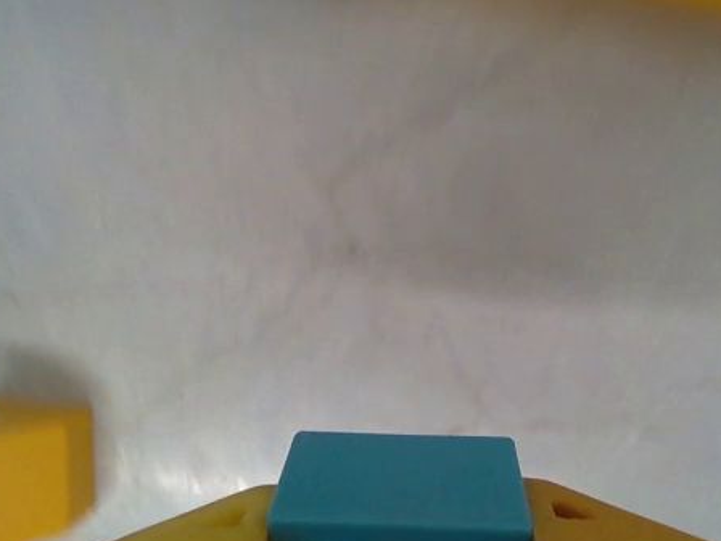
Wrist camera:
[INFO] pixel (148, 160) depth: 7 inches.
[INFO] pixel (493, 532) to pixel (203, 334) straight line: 5 inches.
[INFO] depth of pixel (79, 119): 7 inches.
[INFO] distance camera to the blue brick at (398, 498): 3 inches.
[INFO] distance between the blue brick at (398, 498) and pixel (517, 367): 4 inches.
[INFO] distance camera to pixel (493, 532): 3 inches.
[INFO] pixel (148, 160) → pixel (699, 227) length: 6 inches.
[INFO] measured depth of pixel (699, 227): 6 inches.
